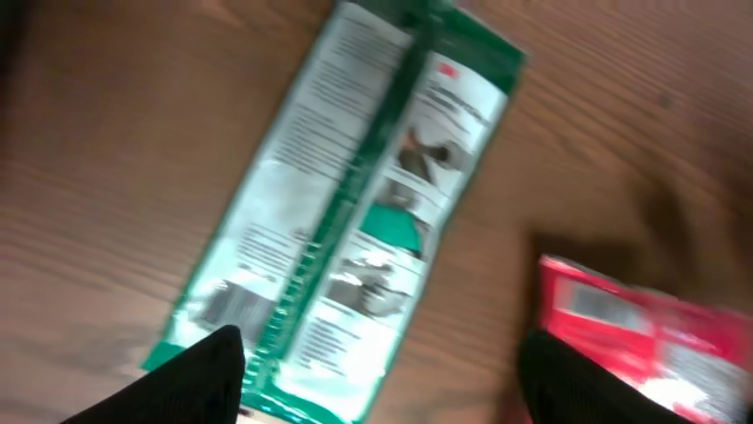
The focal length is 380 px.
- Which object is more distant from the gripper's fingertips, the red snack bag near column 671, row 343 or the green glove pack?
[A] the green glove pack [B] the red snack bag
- B
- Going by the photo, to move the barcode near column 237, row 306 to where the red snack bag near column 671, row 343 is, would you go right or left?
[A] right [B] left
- A
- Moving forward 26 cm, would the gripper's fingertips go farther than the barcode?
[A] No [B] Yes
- B
